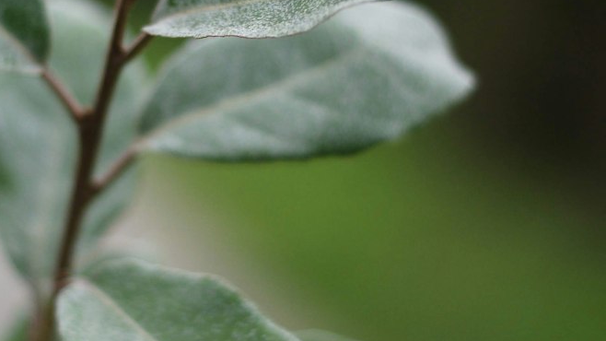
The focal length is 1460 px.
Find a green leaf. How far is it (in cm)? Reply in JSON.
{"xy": [305, 88], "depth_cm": 25.9}
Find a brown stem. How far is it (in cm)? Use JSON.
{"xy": [47, 322], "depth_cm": 26.7}
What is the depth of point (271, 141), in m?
0.26
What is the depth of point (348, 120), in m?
0.25
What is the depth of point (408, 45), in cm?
26.0
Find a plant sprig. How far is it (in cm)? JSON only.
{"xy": [86, 151], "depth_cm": 24.5}
